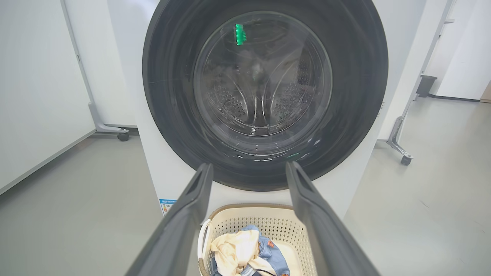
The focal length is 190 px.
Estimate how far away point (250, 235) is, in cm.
47.8
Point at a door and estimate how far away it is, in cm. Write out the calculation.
Pixel: (356, 76)
Edge pixels: (145, 95), (383, 95)
Size in the image = 383 - 145 = 238 px
Real size: about 47.4 cm
Depth = focal length * real size / size in the image = 190 * 47.4 / 238 = 37.8 cm
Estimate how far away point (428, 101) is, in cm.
241.1
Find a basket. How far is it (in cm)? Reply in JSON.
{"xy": [264, 226], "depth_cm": 57.2}
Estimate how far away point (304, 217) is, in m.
0.08
